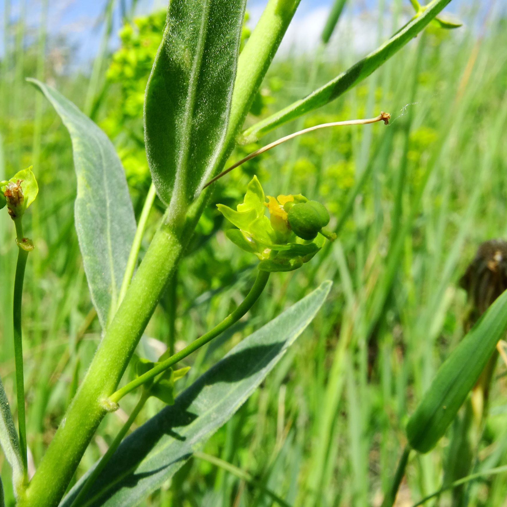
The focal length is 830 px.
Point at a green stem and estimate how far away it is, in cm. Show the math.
Location: (18, 341)
Endpoints: (18, 219), (24, 474)
Apparent span = sqrt((24 - 18)^2 + (474 - 219)^2) = 255 px
Real span: about 2.9 cm
Depth = focal length * real span / apparent span = 830 * 2.9 / 255 = 9.4 cm
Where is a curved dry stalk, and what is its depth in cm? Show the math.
Location: (296, 134)
Endpoints: (203, 188), (389, 114)
Apparent span = sqrt((389 - 203)^2 + (188 - 114)^2) = 200 px
Real span: about 2.2 cm
Depth = focal length * real span / apparent span = 830 * 2.2 / 200 = 9.1 cm
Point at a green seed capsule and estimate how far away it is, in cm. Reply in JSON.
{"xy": [307, 218], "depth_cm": 8.1}
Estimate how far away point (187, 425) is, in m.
0.103
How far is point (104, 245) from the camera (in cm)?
11.0
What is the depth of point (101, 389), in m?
0.095
